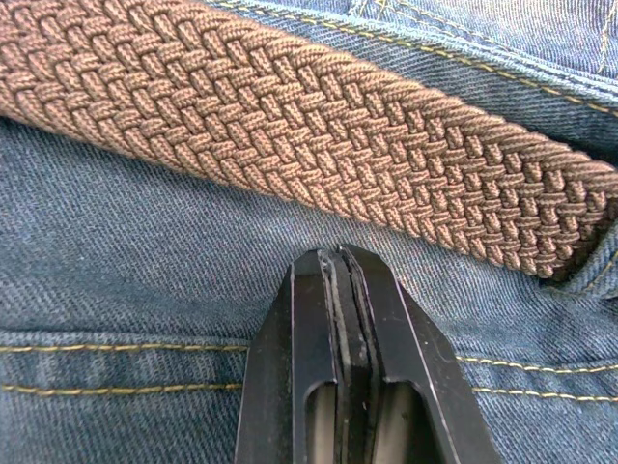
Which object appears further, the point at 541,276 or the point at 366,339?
the point at 541,276

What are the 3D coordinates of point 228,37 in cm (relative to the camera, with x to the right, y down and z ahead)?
(-1.6, -3.9, 7.6)

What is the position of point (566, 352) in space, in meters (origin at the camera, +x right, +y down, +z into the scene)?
(0.069, 0.033, 0.100)

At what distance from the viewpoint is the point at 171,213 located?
8.9 cm

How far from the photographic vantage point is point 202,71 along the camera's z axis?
3.01 inches

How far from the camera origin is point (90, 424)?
0.241 ft

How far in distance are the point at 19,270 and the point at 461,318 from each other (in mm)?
104

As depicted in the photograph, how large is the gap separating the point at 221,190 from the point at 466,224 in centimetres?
6.0

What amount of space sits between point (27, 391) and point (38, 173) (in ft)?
0.149

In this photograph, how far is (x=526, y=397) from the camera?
0.094 m

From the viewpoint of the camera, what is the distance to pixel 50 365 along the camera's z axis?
0.075 m

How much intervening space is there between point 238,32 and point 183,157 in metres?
0.028

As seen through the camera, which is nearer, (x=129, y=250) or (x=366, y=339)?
(x=366, y=339)

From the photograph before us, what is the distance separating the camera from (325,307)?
2.66 inches

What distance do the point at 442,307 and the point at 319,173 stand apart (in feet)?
0.159

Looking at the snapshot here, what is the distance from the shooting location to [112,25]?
73 millimetres

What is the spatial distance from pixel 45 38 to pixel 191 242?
0.160ft

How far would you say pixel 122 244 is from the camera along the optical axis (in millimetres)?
85

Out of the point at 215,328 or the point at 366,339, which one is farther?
the point at 215,328

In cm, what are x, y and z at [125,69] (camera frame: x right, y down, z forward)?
(-3.6, -3.2, 7.5)

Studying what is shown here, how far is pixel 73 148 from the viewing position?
85mm
